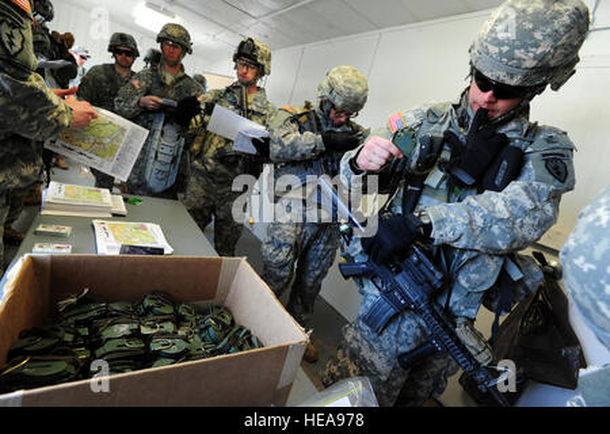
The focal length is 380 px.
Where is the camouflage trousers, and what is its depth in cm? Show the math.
Position in the image: (396, 376)
Edges: (332, 356), (446, 385)
Size in pixels = sqrt((446 - 332)^2 + (385 - 356)^2) = 118 px
Real size ≈ 40.1 cm
Depth = focal length * real size / size in pixels = 380 * 40.1 / 118 = 129.1 cm
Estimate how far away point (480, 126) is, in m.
1.15
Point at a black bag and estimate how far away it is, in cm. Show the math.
Position in the image: (537, 342)
Edges: (510, 400), (563, 292)
Size in pixels = sqrt((563 - 510)^2 + (400 - 292)^2) = 120 px
Real size ≈ 45.6 cm
Depth = focal length * real size / size in pixels = 380 * 45.6 / 120 = 144.4 cm
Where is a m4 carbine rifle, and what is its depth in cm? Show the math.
Position in the image: (419, 299)
Edges: (370, 259), (502, 406)
Size in pixels = sqrt((502 - 370)^2 + (406 - 259)^2) = 198 px
Real size ≈ 59.6 cm
Depth = focal length * real size / size in pixels = 380 * 59.6 / 198 = 114.4 cm
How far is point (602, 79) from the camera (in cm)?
154.6
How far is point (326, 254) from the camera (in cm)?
211.7
